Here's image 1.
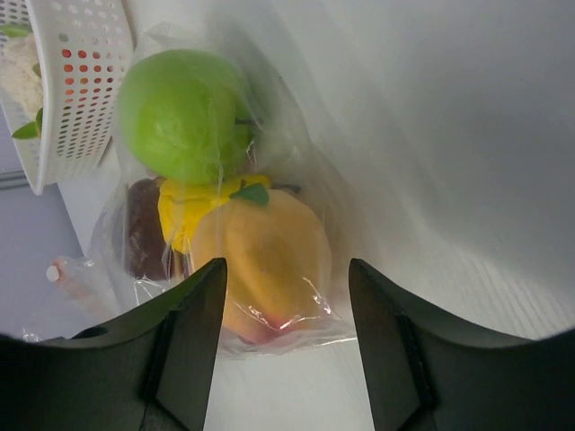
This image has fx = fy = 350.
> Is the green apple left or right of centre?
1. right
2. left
2.
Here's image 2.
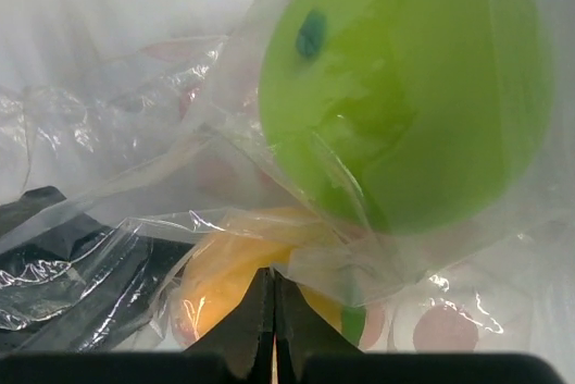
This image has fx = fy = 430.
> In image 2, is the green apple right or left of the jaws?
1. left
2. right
2.
